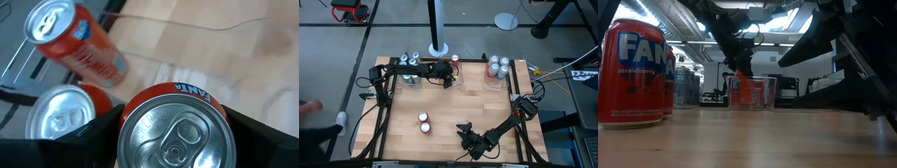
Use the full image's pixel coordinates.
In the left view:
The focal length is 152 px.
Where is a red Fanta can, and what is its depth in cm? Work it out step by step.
Location: (175, 126)
Edges: (119, 125), (229, 125)
Span in the image = 229 − 119 = 110 px
Actual span ≈ 5.3 cm
Distance = focal length × actual span ÷ span in the image = 152 × 5.3 ÷ 110 = 7.3 cm
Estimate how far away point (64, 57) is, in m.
0.15
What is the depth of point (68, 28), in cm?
13.5
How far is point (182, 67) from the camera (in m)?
0.23
